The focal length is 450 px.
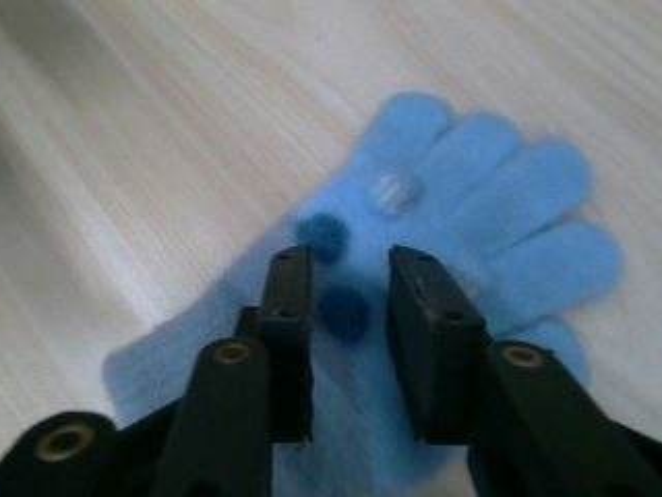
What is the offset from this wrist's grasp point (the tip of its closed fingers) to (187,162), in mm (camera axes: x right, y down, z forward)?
(-50, -35, 34)

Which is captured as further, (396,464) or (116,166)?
(116,166)

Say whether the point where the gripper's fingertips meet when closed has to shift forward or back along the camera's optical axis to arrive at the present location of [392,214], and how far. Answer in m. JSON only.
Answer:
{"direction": "back", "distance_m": 0.018}

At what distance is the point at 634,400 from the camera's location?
4.75 inches

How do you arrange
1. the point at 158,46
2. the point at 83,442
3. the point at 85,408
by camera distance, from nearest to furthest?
the point at 83,442, the point at 85,408, the point at 158,46

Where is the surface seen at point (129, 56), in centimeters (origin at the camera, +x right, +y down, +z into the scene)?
(-7.3, -6.9, 15.8)

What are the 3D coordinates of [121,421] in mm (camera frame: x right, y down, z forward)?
(-57, 47, 119)

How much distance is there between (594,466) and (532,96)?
4.79 inches

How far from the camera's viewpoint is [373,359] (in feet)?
0.289

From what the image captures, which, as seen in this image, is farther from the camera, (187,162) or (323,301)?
(187,162)

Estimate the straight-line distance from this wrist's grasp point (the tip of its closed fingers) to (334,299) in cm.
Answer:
2.2

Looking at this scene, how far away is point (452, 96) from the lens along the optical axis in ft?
0.470

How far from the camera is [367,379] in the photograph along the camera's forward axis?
0.284 feet

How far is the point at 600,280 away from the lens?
9.4 cm

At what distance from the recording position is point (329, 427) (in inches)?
3.24

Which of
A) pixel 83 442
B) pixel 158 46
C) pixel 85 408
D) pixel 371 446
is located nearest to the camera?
pixel 83 442

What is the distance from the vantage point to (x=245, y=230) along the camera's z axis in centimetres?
13.9

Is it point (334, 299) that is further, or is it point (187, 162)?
point (187, 162)

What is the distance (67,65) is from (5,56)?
2.7 centimetres

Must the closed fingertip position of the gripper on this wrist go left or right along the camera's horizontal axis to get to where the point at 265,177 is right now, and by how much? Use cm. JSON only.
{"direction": "left", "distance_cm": 2.3}

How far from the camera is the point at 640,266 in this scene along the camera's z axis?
0.128 metres

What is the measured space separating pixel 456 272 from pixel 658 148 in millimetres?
87

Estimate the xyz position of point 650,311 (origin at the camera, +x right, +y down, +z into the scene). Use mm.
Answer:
(86, 17, 125)

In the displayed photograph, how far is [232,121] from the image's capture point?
14.8 cm

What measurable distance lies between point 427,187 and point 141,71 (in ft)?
0.383

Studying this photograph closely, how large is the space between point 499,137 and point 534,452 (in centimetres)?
7.0
